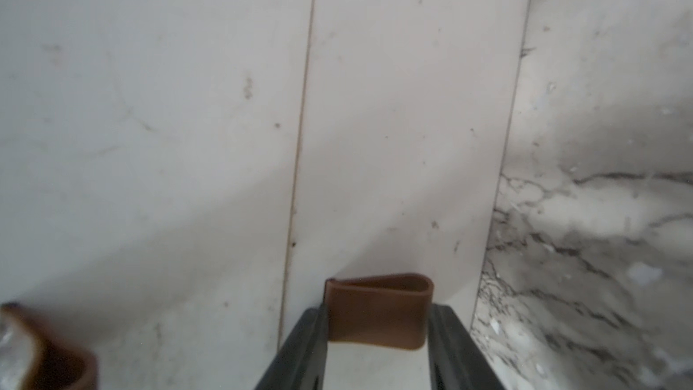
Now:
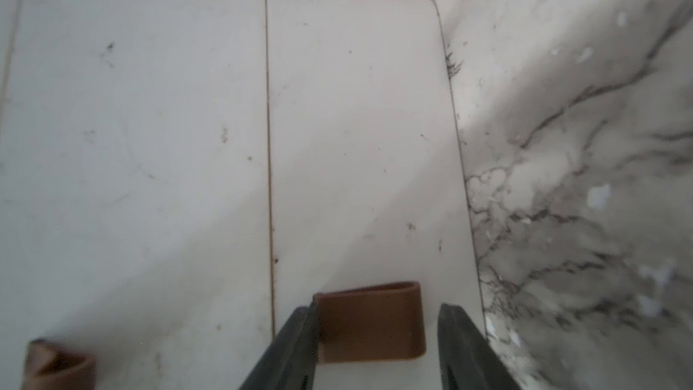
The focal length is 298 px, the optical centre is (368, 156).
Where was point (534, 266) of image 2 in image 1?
[540, 287]
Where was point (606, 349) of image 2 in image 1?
[587, 382]
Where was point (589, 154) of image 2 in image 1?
[654, 233]
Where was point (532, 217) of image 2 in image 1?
[557, 248]
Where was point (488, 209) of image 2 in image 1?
[508, 214]
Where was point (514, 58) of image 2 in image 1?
[607, 87]
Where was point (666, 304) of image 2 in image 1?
[668, 386]
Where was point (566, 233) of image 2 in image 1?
[590, 282]
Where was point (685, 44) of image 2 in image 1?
out of view
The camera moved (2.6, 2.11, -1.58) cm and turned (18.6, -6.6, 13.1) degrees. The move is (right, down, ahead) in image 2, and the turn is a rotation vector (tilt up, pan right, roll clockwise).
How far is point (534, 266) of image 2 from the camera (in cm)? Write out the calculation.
Match in image 1: (540, 287)
Lens distortion: small, but non-square pixels can throw off triangulation
Depth: about 8.8 cm
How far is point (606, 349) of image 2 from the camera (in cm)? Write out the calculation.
Match in image 1: (587, 382)
Lens distortion: small, but non-square pixels can throw off triangulation
Depth: about 6.8 cm
